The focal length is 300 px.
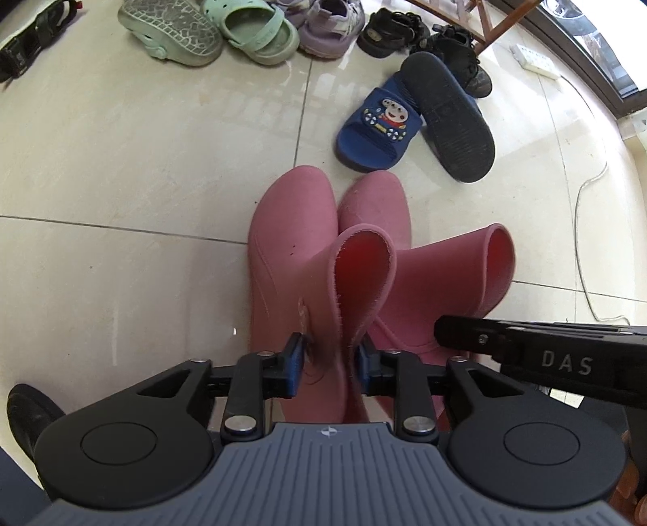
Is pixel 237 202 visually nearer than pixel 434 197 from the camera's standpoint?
Yes

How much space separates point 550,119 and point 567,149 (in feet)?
0.282

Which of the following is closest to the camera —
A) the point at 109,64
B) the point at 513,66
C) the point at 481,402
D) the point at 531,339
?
the point at 481,402

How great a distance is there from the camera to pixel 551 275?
1.490 feet

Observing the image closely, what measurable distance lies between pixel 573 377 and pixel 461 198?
1.215ft

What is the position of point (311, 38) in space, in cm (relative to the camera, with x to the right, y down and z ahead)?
(-2.6, -30.4, 32.0)

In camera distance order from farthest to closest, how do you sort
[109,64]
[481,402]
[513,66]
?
[513,66] → [109,64] → [481,402]

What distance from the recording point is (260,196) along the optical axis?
31.5cm

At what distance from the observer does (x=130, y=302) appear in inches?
10.31

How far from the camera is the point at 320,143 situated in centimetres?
34.2

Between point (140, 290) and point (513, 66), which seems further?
point (513, 66)

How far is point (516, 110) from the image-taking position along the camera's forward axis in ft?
1.583

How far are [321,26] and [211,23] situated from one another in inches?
5.69

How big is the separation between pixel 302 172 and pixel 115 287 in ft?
0.757

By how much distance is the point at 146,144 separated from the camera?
0.280 m

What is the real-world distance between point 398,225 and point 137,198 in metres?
0.285

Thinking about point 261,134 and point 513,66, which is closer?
point 261,134

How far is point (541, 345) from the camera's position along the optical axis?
3.25 inches

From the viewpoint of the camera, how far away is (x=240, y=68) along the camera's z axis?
0.322m

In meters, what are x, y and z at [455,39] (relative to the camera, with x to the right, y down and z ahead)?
(0.187, -0.343, 0.334)

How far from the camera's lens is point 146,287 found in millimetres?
269

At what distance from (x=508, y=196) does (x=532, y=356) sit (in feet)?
1.438

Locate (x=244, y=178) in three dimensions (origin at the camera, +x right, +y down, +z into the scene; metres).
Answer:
(-0.095, -0.097, 0.311)
